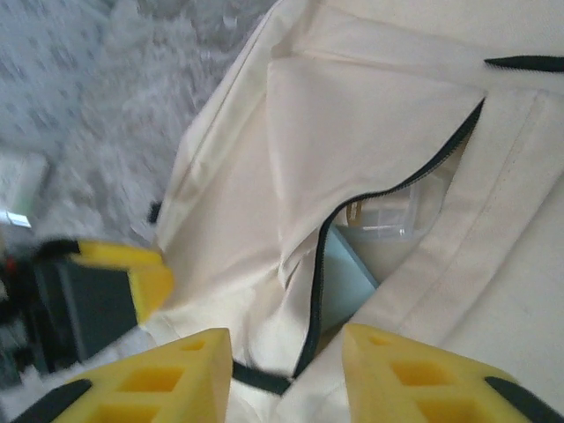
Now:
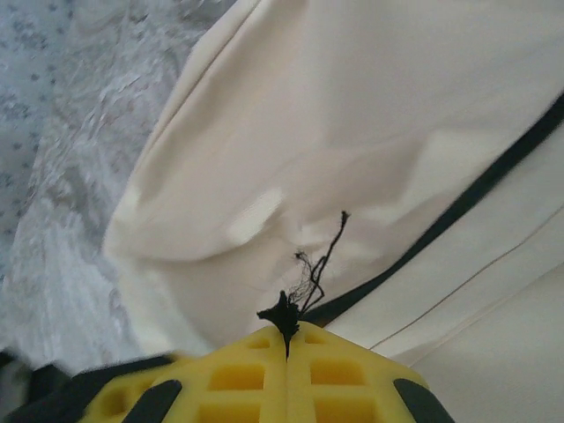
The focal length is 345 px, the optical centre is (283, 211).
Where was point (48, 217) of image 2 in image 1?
[69, 216]
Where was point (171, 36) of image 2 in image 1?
[189, 56]
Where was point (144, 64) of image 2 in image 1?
[164, 80]
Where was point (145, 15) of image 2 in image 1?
[167, 38]
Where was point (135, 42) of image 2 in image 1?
[157, 62]
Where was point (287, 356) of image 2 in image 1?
on the gripper
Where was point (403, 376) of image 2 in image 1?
on the gripper
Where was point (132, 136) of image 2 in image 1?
[151, 141]
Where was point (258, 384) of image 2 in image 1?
on the gripper
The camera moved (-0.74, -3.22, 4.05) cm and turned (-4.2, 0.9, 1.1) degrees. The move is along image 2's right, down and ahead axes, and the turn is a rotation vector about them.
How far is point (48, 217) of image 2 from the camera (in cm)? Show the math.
Same point in image 1: (69, 216)
Lens distortion: small
Corrected for the turn = (69, 216) rotated by (4.2, -0.9, -1.1) degrees = (61, 195)
Shift in y = 195 − 217 = -22 px
Pixels from centre = 195 − 211 = -16 px
Depth = (focal length × move down − pixels from centre × move ahead) ÷ shift = (345 × (-3.22) − (-16) × 4.05) ÷ (-22) = (-1110.9 − (-64.8)) ÷ (-22) = -1046.1 ÷ (-22) = 47.5 cm
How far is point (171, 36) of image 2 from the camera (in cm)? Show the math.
Same point in image 1: (189, 56)
Lens distortion: small
Corrected for the turn = (189, 56) rotated by (4.2, -0.9, -1.1) degrees = (176, 26)
Shift in y = 26 − 36 = -10 px
Pixels from centre = 26 − 211 = -185 px
Depth = (focal length × move down − pixels from centre × move ahead) ÷ shift = (345 × (-3.22) − (-185) × 4.05) ÷ (-10) = (-1110.9 − (-749.25)) ÷ (-10) = -361.65 ÷ (-10) = 36.2 cm
